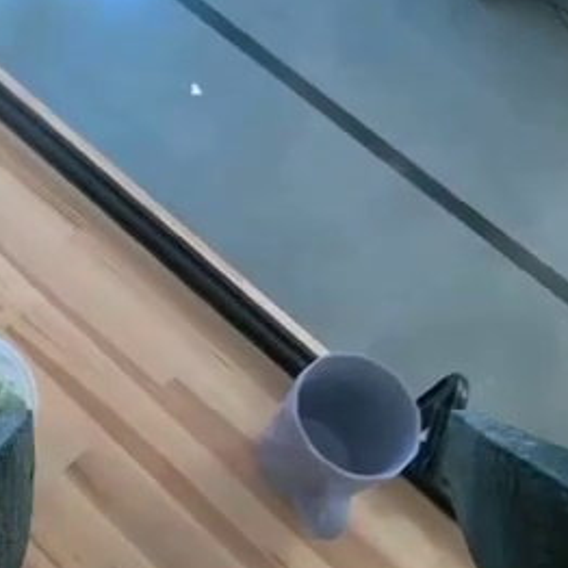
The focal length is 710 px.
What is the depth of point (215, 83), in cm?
198.5
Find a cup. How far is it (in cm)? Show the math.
Location: (343, 421)
Endpoints: (281, 493), (396, 378)
Size in pixels = sqrt((396 - 281)**2 + (493 - 378)**2) = 163 px
True size ~ 11.3 cm
Distance from the camera = focal length * true size / size in pixels = 710 * 11.3 / 163 = 49.2 cm
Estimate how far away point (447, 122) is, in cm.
212.0
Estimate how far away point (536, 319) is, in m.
1.791
